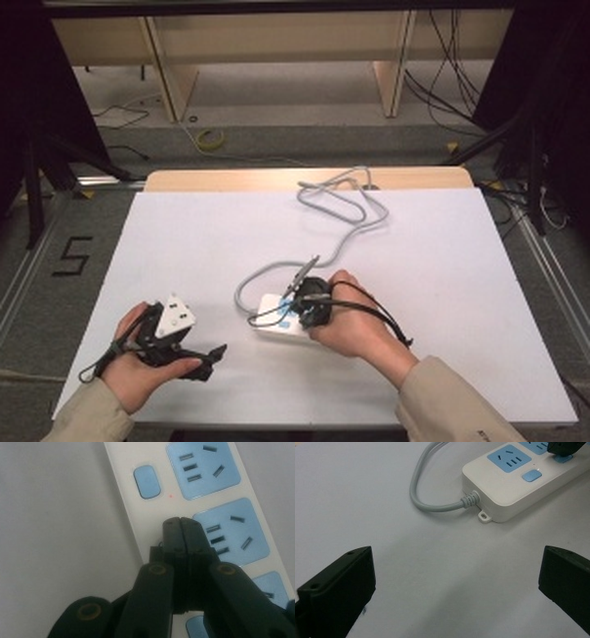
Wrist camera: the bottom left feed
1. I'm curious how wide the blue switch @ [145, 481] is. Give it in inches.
0.5 inches wide.
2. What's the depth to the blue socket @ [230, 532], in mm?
The camera is 113 millimeters from the blue socket @ [230, 532].
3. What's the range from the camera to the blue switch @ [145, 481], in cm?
It's about 11.5 centimeters away.
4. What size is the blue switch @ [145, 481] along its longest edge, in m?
0.018 meters, roughly.
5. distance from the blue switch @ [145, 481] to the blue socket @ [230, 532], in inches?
I'd say 2.1 inches.
